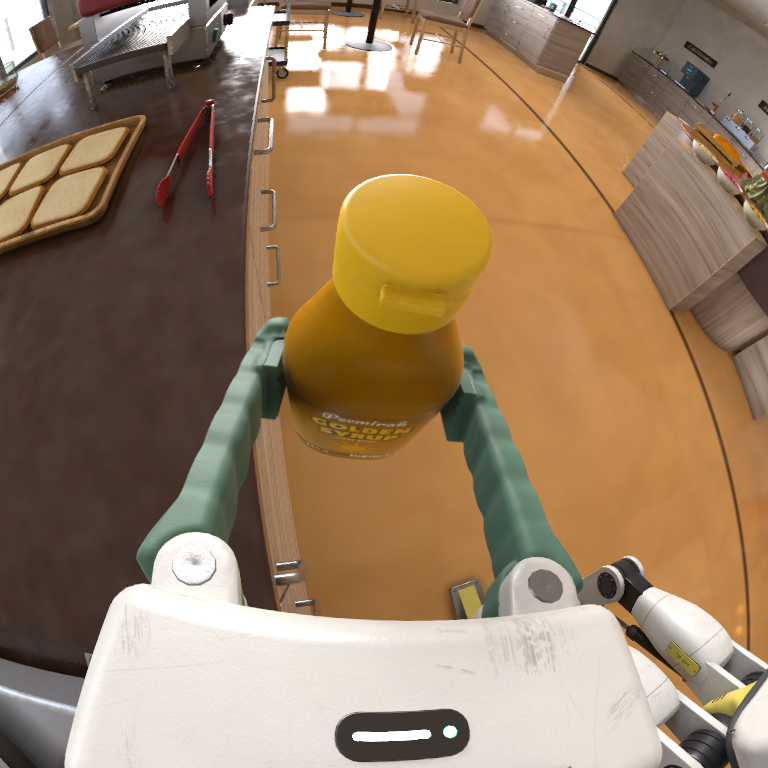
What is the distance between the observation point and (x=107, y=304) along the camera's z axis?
31.1cm

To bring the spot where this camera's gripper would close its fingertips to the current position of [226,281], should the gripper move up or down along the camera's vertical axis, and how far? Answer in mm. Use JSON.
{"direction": "up", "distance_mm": 94}

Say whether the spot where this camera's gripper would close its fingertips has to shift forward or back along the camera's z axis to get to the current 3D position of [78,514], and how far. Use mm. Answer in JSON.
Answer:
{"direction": "forward", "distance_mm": 57}

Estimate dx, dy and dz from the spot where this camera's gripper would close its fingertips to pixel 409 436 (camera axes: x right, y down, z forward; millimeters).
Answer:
(20, 36, 4)

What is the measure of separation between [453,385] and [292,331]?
0.062 metres

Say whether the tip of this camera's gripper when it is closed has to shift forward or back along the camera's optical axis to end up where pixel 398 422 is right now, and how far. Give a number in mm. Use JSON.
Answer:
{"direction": "back", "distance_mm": 27}

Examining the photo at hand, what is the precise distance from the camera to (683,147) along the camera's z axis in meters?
1.377

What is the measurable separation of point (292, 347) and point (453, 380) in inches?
2.31

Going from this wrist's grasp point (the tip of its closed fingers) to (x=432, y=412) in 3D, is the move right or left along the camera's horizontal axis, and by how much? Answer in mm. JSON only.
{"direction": "right", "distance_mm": 27}

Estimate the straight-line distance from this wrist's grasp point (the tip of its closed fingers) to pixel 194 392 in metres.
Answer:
0.200

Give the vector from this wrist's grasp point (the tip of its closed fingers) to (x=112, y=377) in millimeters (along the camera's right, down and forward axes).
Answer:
(-248, 4, 109)

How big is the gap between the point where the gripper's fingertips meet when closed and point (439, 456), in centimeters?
110.5

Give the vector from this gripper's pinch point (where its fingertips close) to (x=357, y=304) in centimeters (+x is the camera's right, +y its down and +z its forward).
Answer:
(0.2, -0.9, -8.8)

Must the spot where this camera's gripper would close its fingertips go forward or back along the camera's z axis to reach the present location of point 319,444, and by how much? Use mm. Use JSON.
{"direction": "forward", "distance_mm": 25}

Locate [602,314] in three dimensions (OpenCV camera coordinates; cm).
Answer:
(112.1, -35.7, 166.1)

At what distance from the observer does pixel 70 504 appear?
0.770 ft

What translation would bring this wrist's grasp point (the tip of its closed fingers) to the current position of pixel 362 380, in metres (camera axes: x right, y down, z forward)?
(0.001, 0.009, -0.054)

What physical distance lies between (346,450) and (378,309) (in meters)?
0.130

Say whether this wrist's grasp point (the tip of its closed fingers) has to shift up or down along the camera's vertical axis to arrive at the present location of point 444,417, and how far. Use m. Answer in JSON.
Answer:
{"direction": "down", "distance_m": 0.025}

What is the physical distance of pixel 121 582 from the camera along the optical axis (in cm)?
22.2
